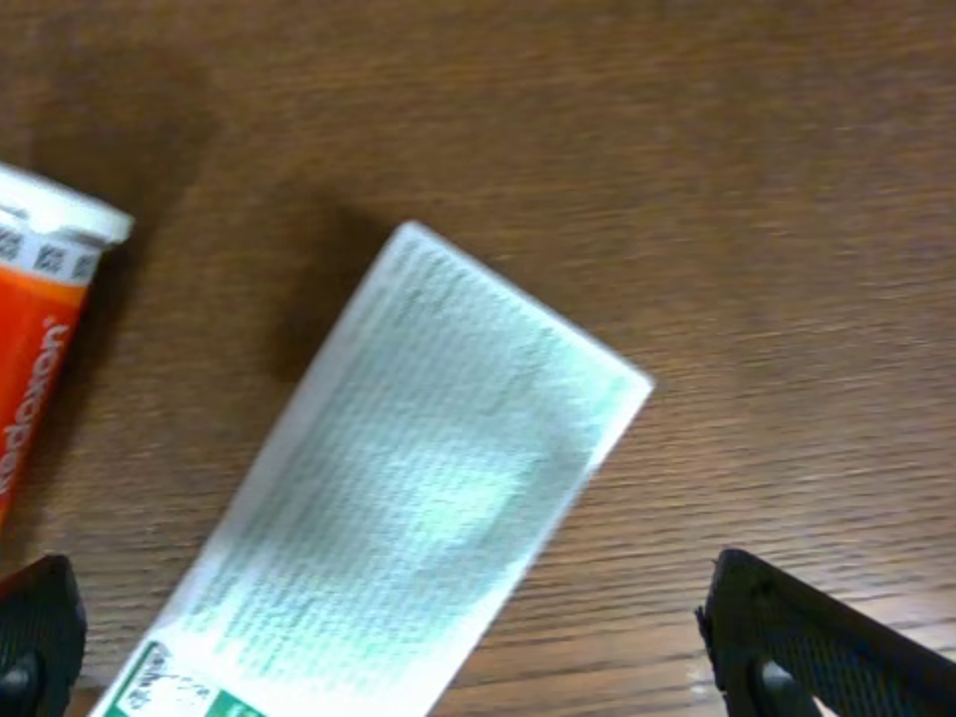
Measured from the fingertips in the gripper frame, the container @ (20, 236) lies 0.063 metres to the left, 0.043 metres up and 0.036 metres forward.
